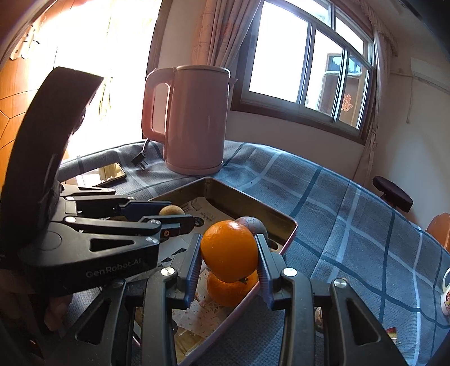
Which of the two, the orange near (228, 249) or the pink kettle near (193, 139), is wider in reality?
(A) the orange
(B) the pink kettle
(B) the pink kettle
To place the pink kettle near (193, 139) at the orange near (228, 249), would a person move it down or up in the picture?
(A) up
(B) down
(B) down
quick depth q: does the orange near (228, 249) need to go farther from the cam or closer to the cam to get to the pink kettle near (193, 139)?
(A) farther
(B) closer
(A) farther
